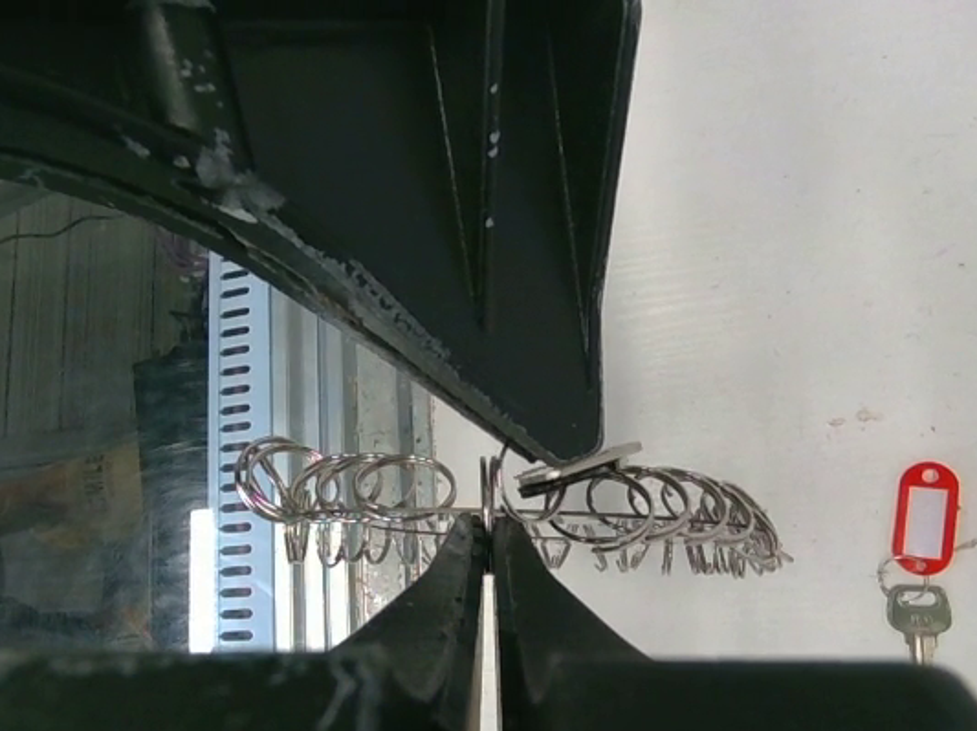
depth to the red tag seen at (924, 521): 30.6 centimetres.
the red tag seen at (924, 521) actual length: 4.9 centimetres.
